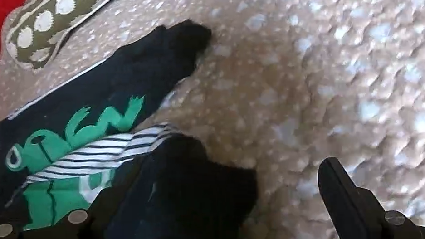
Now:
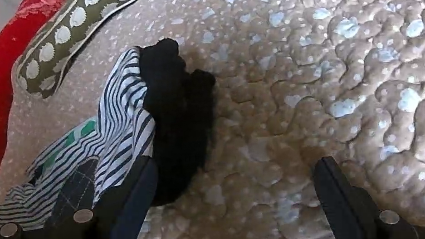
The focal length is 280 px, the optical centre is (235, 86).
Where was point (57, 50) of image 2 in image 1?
[56, 21]
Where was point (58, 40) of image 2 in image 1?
[59, 10]
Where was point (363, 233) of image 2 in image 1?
on the gripper
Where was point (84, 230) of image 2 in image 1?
on the gripper
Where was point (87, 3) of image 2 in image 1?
out of view
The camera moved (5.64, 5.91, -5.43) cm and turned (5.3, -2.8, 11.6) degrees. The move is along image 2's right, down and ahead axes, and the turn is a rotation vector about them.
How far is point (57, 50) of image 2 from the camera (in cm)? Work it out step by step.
Same point in image 1: (56, 21)
Lens distortion: too large to triangulate
Depth by eye ~ 47.2 cm
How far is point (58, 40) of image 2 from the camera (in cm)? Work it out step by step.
Same point in image 1: (59, 10)
Lens distortion: too large to triangulate
Depth by eye ~ 46.6 cm
